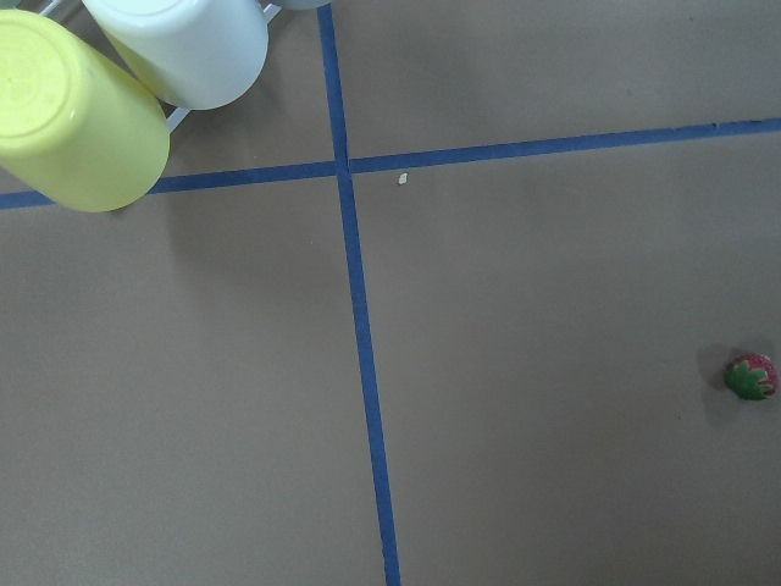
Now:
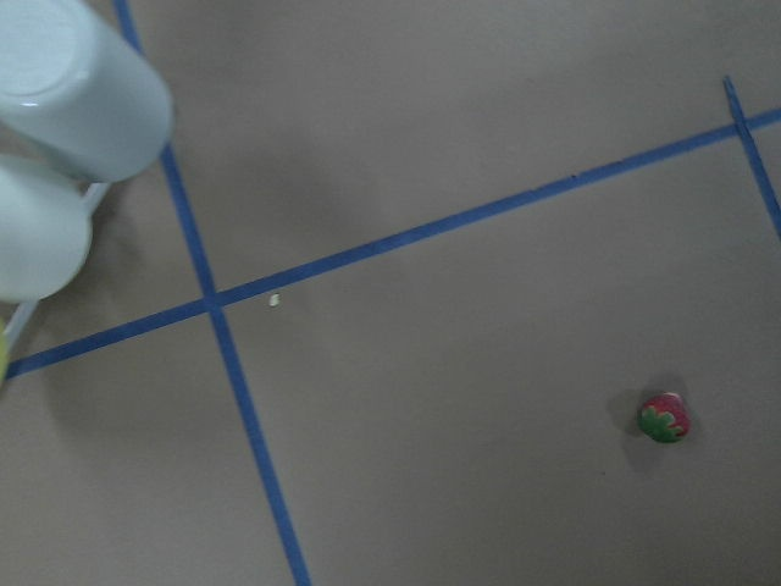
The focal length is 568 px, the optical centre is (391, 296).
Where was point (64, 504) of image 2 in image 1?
[164, 328]
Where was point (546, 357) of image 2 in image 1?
[650, 293]
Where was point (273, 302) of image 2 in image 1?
[402, 180]
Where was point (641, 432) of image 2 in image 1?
[724, 386]
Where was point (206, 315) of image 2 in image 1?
[335, 178]
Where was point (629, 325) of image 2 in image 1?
[735, 281]
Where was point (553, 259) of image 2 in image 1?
[678, 201]
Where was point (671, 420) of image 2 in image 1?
[764, 377]
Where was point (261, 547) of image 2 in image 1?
[343, 411]
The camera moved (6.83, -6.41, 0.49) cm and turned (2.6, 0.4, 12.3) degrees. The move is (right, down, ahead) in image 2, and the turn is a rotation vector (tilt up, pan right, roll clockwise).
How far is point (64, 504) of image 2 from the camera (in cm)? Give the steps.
In image 1: (164, 328)
Lens distortion: small
With the camera's turn undone = (164, 328) rotated by (-2.6, -0.4, -12.3) degrees = (173, 402)
Shift in x = 173 - 64 = 109 px
Pixels from centre = 173 - 391 = -218 px
Depth = (focal length × move right - pixels from centre × move ahead) / shift = (568 × 6.83 - (-218) × 0.49) / 109 = (3879.44 - (-106.82)) / 109 = 3986.26 / 109 = 36.6 cm
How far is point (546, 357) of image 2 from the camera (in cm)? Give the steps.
In image 1: (650, 293)
Lens distortion: small
With the camera's turn undone = (650, 293) rotated by (-2.6, -0.4, -12.3) degrees = (641, 264)
Shift in x = 641 - 546 = 95 px
Pixels from centre = 641 - 391 = 250 px
Depth = (focal length × move right - pixels from centre × move ahead) / shift = (568 × 6.83 - 250 × 0.49) / 95 = (3879.44 - 122.5) / 95 = 3756.94 / 95 = 39.5 cm
